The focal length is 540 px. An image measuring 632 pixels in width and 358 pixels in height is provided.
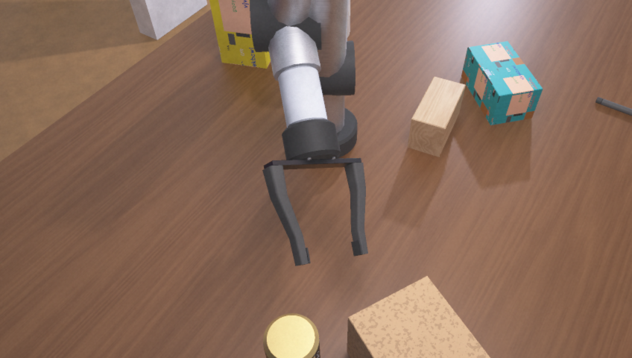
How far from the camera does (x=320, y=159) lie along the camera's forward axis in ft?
1.993

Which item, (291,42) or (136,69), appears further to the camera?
(136,69)

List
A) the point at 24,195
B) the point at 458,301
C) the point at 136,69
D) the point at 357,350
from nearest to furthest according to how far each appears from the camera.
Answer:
the point at 357,350
the point at 458,301
the point at 24,195
the point at 136,69

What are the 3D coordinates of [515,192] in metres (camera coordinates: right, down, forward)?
(0.288, 0.019, 0.774)

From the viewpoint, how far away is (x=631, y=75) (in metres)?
0.931

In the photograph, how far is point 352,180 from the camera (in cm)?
63.6

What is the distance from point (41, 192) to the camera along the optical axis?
80.1cm

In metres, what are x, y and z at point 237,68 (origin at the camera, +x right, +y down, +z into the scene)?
(-0.144, -0.202, 0.978)

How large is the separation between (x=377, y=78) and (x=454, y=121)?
17.0 centimetres

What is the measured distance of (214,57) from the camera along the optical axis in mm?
1002

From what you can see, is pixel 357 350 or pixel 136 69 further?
pixel 136 69

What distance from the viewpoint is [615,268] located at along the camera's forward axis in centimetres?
68.8

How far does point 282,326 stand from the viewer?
0.509 m

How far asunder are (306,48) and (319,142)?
0.113 metres

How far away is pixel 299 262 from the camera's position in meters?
0.563

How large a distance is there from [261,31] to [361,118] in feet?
1.009

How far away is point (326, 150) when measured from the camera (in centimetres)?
58.8

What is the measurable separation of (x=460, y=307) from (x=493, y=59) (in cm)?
42.6

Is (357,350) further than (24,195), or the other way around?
(24,195)

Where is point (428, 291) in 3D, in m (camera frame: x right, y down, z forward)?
(0.121, 0.121, 0.576)

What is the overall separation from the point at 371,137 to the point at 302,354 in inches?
17.32

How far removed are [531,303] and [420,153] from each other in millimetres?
276

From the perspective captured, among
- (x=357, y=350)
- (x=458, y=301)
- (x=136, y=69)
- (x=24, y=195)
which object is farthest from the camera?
(x=136, y=69)
